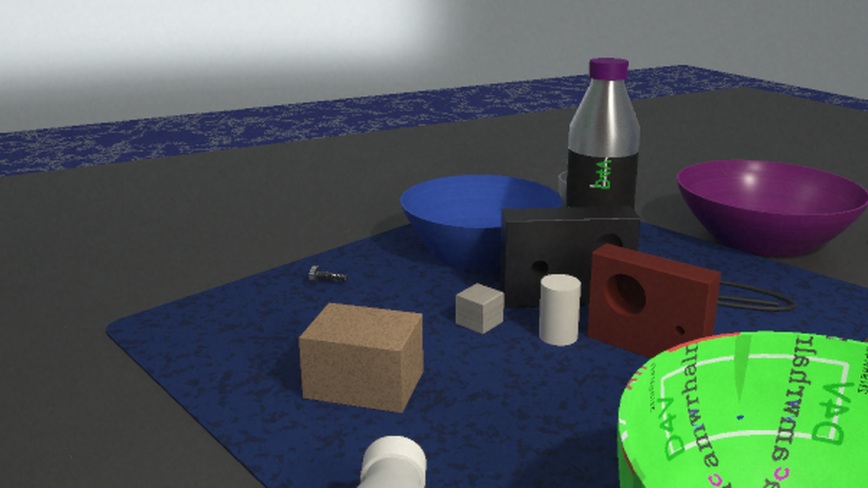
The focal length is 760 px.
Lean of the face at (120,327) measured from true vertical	88 deg
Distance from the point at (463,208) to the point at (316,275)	17.4 cm
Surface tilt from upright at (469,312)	0 deg
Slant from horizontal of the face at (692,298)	90 deg
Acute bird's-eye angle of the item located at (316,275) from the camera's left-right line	17 deg
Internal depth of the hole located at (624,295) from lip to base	1.8 cm
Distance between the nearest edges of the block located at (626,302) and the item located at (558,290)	0.7 cm
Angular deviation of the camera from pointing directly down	68 deg
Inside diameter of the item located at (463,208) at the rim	13.9 cm
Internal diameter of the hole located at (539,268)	1.3 cm
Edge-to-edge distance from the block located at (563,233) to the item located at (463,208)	1.6 cm
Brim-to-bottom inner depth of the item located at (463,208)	4.3 cm
